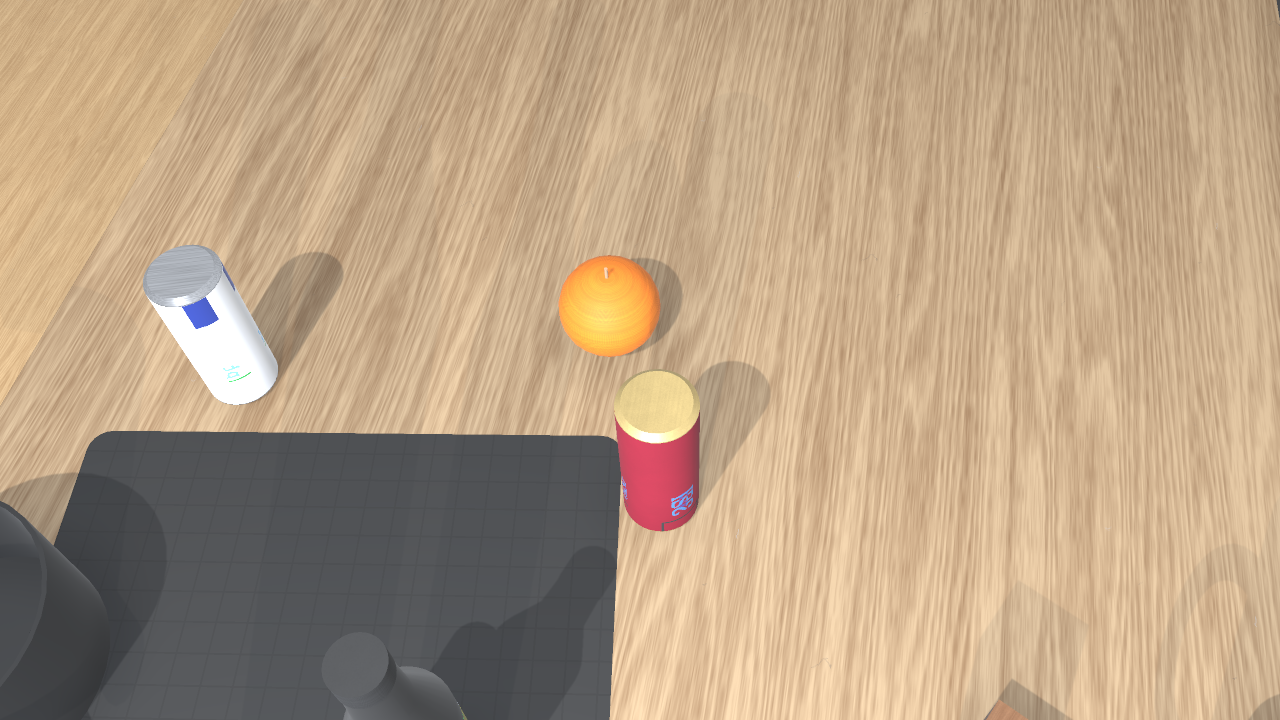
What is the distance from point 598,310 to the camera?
81.6cm

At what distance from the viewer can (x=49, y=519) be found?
2.657 ft

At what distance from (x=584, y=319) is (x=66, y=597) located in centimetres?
38.3

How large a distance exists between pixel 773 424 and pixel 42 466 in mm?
542

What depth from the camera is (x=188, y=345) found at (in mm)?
789

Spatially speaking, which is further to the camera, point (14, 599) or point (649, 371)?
point (14, 599)

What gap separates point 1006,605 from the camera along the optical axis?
74.8cm

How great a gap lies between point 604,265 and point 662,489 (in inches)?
7.44

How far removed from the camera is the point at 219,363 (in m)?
0.81

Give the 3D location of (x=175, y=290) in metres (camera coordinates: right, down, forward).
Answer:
(-0.310, -0.046, 0.751)

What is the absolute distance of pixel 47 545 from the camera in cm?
70.9

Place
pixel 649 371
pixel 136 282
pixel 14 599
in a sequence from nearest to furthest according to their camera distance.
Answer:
pixel 649 371 → pixel 14 599 → pixel 136 282

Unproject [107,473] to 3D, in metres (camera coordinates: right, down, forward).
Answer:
(-0.392, 0.084, 0.829)

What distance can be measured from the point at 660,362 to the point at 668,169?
200 millimetres

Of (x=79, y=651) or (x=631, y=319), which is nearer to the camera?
(x=79, y=651)

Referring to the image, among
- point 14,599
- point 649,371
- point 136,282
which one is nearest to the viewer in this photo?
point 649,371

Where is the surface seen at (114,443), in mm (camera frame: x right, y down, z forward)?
(-393, 63, 843)

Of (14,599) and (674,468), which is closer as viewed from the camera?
(674,468)

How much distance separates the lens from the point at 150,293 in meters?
0.75

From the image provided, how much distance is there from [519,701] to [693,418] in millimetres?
218

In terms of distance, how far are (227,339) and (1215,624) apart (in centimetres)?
69.5

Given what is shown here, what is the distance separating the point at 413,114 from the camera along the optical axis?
1025 mm

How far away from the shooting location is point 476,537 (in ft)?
2.59
